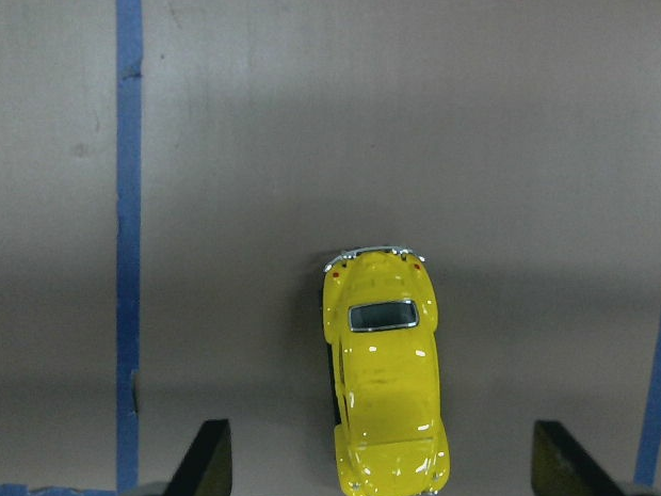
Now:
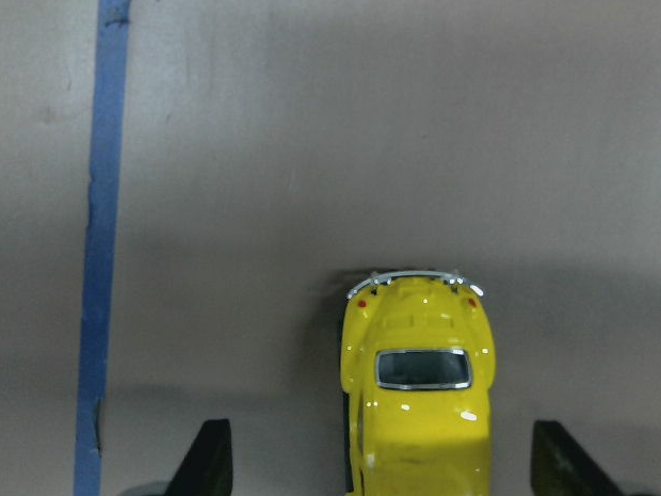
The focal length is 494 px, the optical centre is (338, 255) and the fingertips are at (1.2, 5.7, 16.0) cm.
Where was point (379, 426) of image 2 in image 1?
[354, 359]
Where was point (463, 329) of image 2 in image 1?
[411, 285]
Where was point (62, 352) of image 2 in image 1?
[102, 336]
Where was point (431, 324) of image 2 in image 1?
[387, 284]
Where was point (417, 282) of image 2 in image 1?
[375, 255]
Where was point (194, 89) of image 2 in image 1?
[195, 123]
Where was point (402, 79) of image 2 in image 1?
[352, 104]
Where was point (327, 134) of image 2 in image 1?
[300, 150]
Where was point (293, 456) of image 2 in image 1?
[292, 402]
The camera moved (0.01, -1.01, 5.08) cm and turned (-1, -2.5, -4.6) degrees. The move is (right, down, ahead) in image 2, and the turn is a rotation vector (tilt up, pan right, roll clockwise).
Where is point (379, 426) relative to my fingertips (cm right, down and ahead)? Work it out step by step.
Match in image 1: (354, 359)
Lens distortion: small
With the camera's turn undone = (354, 359) rotated by (1, 2.5, 4.6) degrees = (367, 352)
Disparity in y = 352 - 426 = -74 px
Pixels from centre = 352 - 255 = 97 px
Depth = (focal length · move down - pixels from centre · move ahead) / disparity = (494 · (-1.01) - 97 · 5.08) / (-74) = (-498.94 - 492.76) / (-74) = -991.7 / (-74) = 13.4 cm
Right of the camera = (x - centre x) · depth / focal length = (379 - 338) · 13.4 / 494 = 1.1 cm
Down from the camera = (y - centre y) · depth / focal length = (426 - 255) · 13.4 / 494 = 4.6 cm
Offset = (right, down, depth) - fingertips = (1.1, 4.6, 13.4) - (1.2, 5.7, 16.0) = (-0.1, -1.1, -2.6) cm
Between the fingers? maybe
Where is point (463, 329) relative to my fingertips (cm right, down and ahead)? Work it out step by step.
Match in image 1: (411, 285)
Lens distortion: small
With the camera's turn undone = (411, 285) rotated by (1, 2.5, 4.6) degrees = (431, 283)
Disparity in y = 283 - 329 = -46 px
Pixels from centre = 283 - 255 = 28 px
Depth = (focal length · move down - pixels from centre · move ahead) / disparity = (494 · (-1.01) - 28 · 5.08) / (-46) = (-498.94 - 142.24) / (-46) = -641.18 / (-46) = 13.9 cm
Right of the camera = (x - centre x) · depth / focal length = (463 - 338) · 13.9 / 494 = 3.5 cm
Down from the camera = (y - centre y) · depth / focal length = (329 - 255) · 13.9 / 494 = 2.1 cm
Offset = (right, down, depth) - fingertips = (3.5, 2.1, 13.9) - (1.2, 5.7, 16.0) = (2.3, -3.6, -2.1) cm
Between the fingers? no
